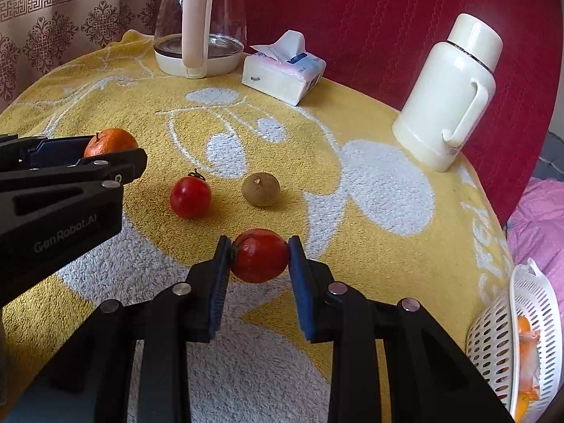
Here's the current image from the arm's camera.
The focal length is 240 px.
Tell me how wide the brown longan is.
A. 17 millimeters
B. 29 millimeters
B.
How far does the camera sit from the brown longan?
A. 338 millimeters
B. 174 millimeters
B.
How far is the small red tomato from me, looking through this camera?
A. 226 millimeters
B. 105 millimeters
B.
